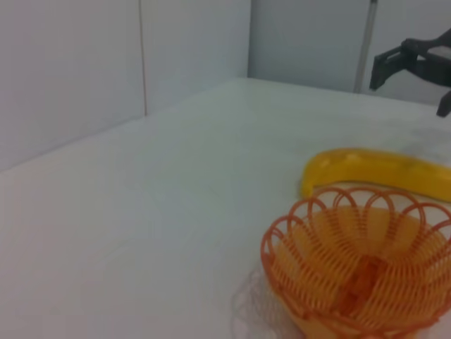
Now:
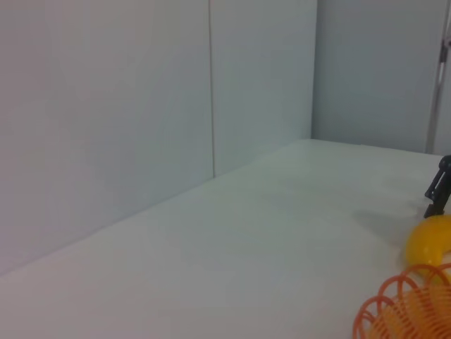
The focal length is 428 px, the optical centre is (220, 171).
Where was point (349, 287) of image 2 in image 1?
[268, 213]
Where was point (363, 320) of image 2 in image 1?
[273, 236]
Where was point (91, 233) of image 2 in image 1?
[10, 167]
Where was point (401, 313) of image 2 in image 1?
[309, 230]
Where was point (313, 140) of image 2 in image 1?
[249, 79]
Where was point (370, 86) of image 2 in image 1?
[304, 24]
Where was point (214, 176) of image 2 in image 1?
[146, 113]
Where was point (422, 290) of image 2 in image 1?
[331, 211]
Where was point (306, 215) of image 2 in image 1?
[235, 149]
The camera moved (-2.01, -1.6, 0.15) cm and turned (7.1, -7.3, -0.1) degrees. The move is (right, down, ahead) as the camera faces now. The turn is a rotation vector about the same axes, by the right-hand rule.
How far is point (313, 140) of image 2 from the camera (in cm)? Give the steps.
Same point in image 1: (249, 79)
Lens distortion: small
Corrected for the turn = (249, 79) rotated by (-7.1, 7.3, 0.1) degrees = (304, 132)
Disparity in x = 304 - 313 = -9 px, too small to triangulate
Estimated depth ~ 94.6 cm
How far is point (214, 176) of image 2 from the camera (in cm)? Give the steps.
Same point in image 1: (146, 113)
Lens distortion: small
Corrected for the turn = (146, 113) rotated by (-7.1, 7.3, 0.1) degrees = (202, 167)
Disparity in x = 202 - 214 = -12 px
Pixels from centre = 202 - 220 = -18 px
Depth = (focal length * move right - pixels from centre * move ahead) / disparity = (428 * (-2.01) - (-18) * 0.15) / (-12) = (-860.28 - (-2.7)) / (-12) = -857.58 / (-12) = 71.5 cm
